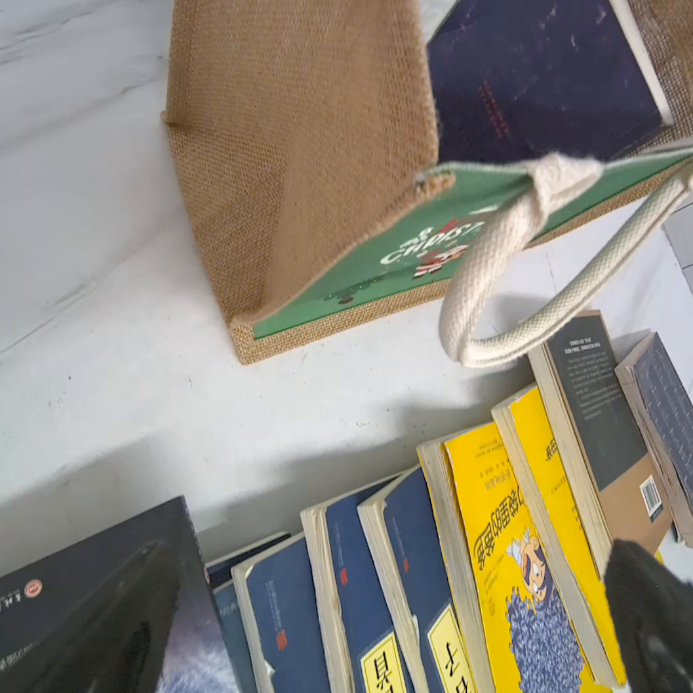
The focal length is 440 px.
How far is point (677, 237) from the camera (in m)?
0.699
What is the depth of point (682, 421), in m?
0.499
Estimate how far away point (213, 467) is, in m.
0.275
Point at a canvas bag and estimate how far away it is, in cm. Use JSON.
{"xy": [301, 103], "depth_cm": 17.6}
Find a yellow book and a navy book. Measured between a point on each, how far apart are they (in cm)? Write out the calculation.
Yellow book: pixel (541, 672), depth ~ 30.3 cm
Navy book: pixel (275, 576), depth ~ 23.5 cm
Difference across the image ~ 19.3 cm
Depth difference = 30.3 - 23.5 = 6.8 cm
Straight-line distance = sqrt(difference across the image**2 + depth difference**2) = sqrt(19.3**2 + 6.8**2) = 20.5 cm
